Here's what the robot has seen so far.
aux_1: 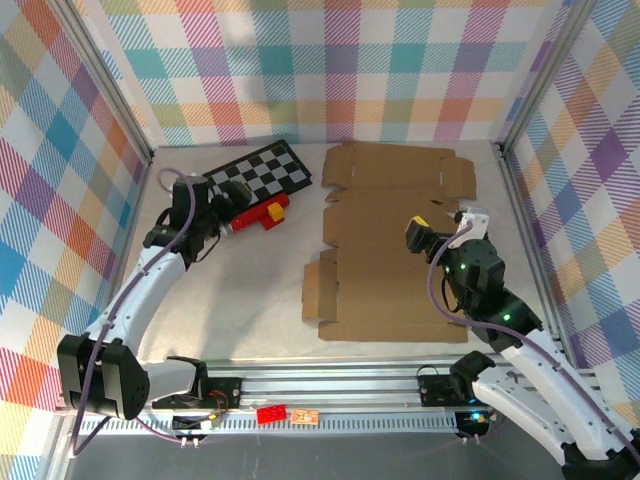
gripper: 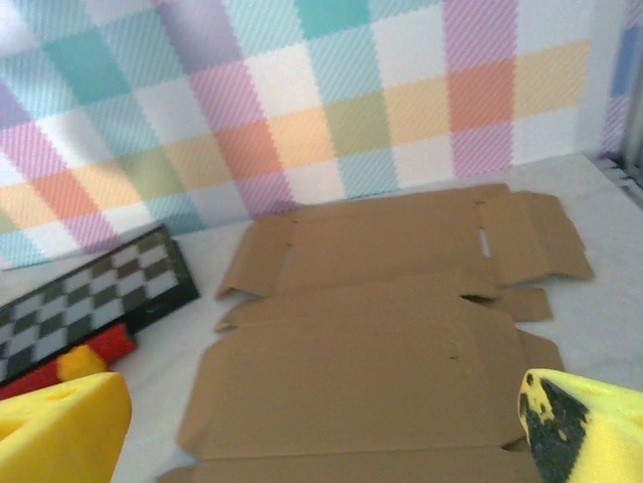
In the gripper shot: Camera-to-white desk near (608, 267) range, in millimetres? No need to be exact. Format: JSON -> {"result_mm": 432}
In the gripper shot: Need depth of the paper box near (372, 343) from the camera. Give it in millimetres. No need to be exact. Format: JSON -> {"result_mm": 436}
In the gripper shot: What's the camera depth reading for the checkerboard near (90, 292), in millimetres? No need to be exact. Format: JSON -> {"result_mm": 586}
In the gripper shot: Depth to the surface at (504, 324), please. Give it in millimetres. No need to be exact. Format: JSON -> {"result_mm": 406}
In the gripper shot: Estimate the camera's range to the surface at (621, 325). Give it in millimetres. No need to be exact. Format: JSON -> {"result_mm": 379}
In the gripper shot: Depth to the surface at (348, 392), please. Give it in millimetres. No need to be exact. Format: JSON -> {"result_mm": 400}
